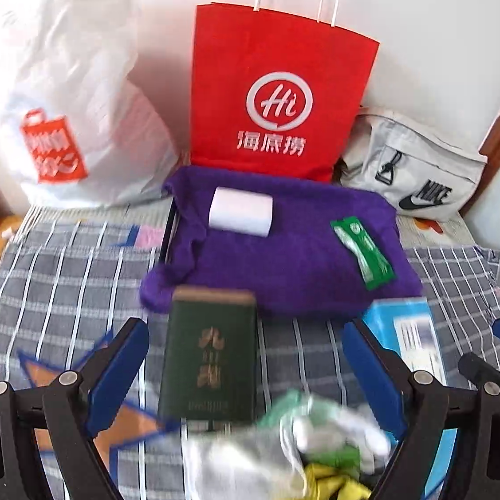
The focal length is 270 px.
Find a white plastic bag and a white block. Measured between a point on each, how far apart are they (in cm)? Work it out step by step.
White plastic bag: pixel (82, 108), depth ~ 21.3 cm
White block: pixel (242, 210), depth ~ 35.6 cm
Difference in the image plane ~ 18.5 cm
Depth difference = 35.6 - 21.3 = 14.3 cm
Straight-line distance = sqrt(difference in the image plane**2 + depth difference**2) = sqrt(18.5**2 + 14.3**2) = 23.4 cm
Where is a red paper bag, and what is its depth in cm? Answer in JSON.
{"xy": [277, 95], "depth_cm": 30.6}
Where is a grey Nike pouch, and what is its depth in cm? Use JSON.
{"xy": [415, 174], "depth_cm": 39.2}
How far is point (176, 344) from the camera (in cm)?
21.6
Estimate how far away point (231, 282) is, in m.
0.322
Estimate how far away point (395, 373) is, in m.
0.072
